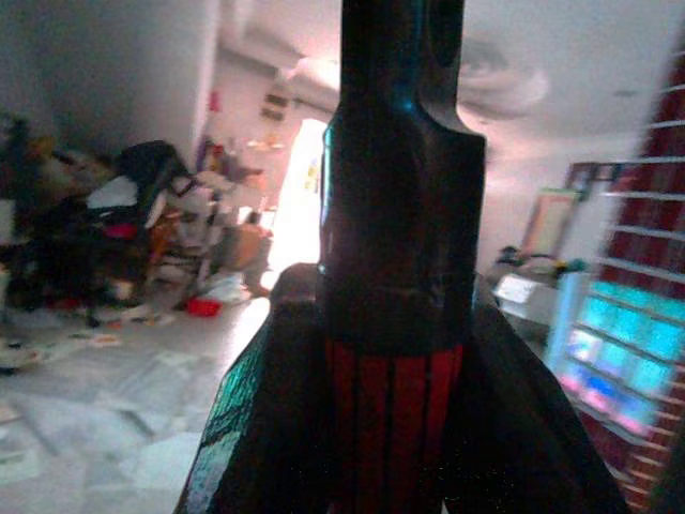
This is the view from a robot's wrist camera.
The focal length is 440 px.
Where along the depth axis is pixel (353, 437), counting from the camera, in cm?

6.4 cm

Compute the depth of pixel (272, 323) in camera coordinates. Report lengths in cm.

6.7 cm

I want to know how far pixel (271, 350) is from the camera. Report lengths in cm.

6.2 cm

